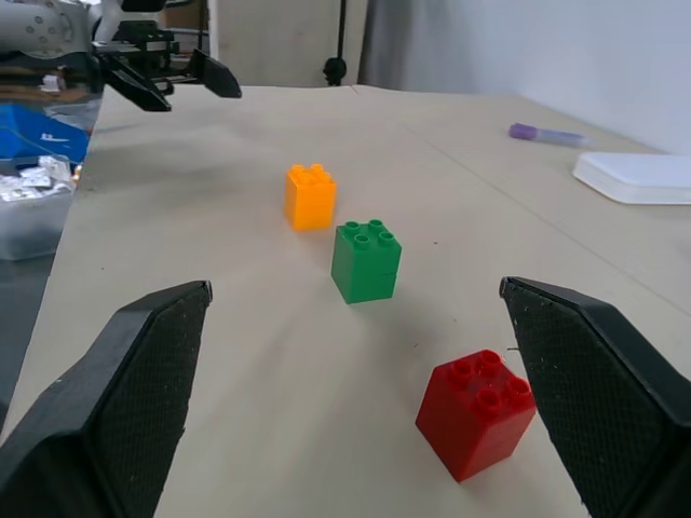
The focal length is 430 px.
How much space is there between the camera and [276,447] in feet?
0.571

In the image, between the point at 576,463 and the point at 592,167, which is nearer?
the point at 576,463

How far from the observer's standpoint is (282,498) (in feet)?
0.515

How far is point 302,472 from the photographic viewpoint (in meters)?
0.166

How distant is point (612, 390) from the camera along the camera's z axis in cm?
6.5

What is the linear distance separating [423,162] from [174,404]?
44.2 cm

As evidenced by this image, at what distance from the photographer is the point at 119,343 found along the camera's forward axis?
0.067 metres

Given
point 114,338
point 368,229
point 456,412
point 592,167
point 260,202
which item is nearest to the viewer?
point 114,338

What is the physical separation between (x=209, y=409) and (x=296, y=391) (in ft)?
0.128

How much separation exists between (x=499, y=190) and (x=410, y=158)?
107mm

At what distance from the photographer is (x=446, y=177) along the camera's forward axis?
448 millimetres

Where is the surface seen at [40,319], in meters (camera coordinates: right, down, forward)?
(-0.155, 0.034, 0.221)

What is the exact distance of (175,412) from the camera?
8.0 cm

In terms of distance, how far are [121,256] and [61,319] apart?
0.203ft

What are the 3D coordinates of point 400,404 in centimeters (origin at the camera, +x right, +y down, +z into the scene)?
(2.9, 6.9, 19.9)

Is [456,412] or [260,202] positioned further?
[260,202]

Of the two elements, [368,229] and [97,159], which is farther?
[97,159]

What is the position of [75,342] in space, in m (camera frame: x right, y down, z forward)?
(-0.131, 0.043, 0.211)

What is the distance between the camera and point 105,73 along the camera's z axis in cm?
36.7

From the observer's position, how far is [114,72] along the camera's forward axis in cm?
36.4

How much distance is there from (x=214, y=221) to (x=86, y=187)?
0.116 metres

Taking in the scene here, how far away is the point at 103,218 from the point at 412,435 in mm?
261

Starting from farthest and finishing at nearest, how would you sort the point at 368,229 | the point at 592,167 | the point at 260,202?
the point at 592,167 > the point at 260,202 > the point at 368,229
